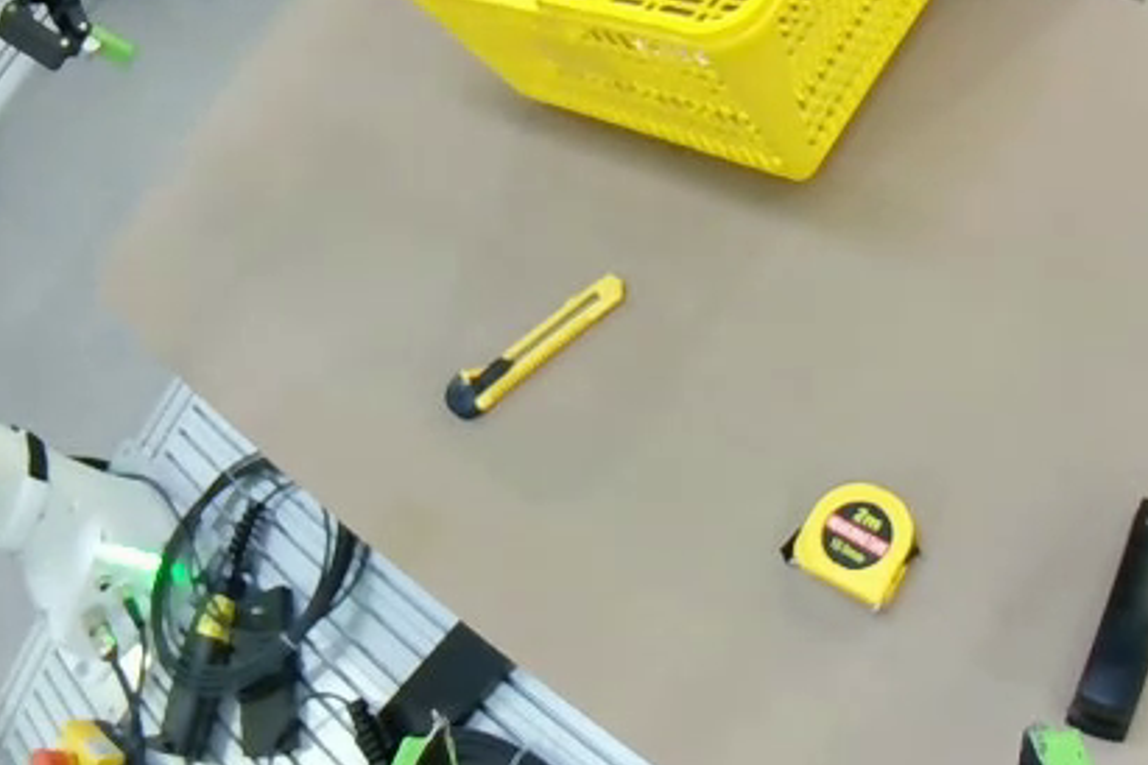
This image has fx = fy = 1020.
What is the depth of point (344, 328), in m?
0.756
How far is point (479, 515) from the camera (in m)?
0.648
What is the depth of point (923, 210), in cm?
62.3
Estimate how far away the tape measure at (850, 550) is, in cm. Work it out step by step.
True span ≈ 6.0 cm
Opposite edges: (830, 585), (886, 489)
Span in pixels = √((886 - 830)² + (585 - 489)²) = 111 px
Depth = focal length × true span / span in pixels = 1020 × 6.0 / 111 = 55.1 cm
